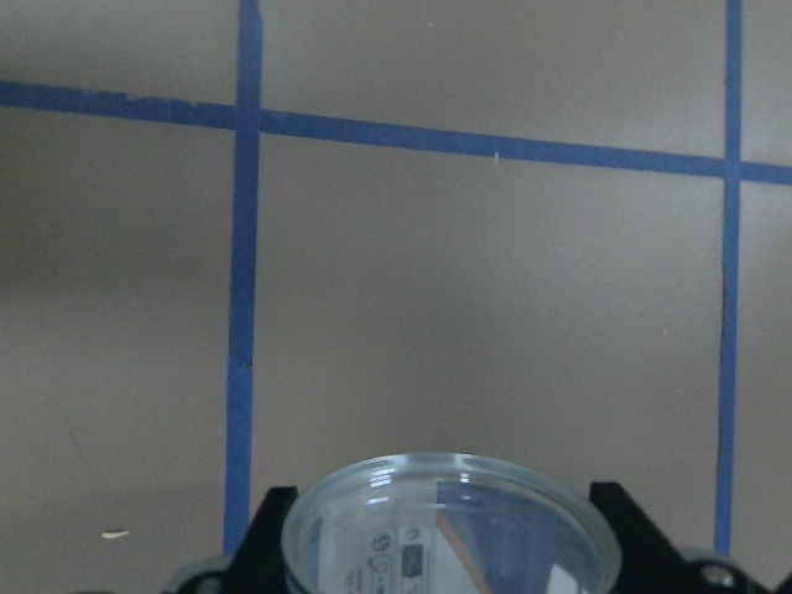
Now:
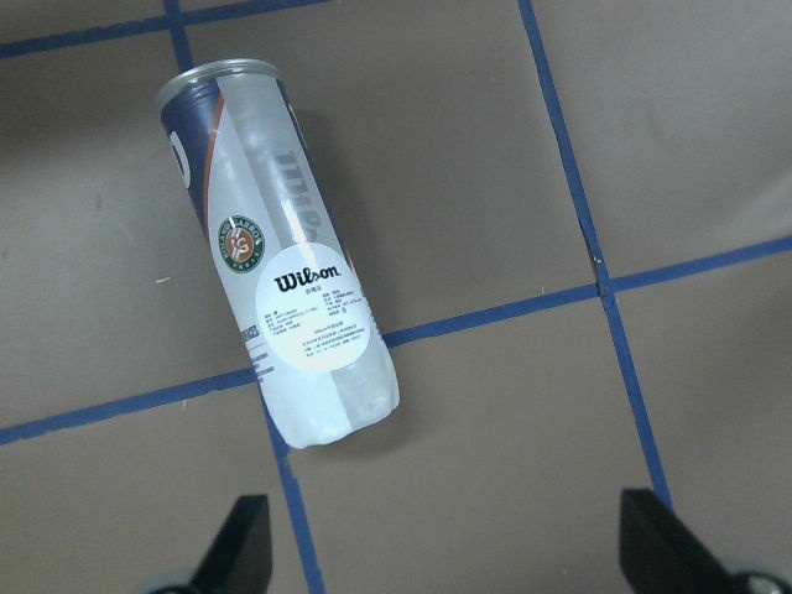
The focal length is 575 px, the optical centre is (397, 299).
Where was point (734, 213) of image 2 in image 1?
out of view
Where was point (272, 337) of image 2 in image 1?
out of view
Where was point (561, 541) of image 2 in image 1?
out of view
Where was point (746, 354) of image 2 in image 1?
out of view
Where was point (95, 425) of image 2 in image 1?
out of view
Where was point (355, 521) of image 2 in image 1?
out of view
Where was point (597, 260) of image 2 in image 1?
out of view
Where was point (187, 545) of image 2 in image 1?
out of view
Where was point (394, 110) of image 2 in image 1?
[531, 345]
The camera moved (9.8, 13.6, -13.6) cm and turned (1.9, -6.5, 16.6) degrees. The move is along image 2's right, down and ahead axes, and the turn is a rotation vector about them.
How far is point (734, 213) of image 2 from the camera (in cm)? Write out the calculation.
Same point in image 1: out of view, so can't triangulate
Estimated depth ≈ 41.6 cm
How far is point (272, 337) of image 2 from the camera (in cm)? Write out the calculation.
Same point in image 1: out of view, so can't triangulate
Estimated depth ≈ 30.2 cm
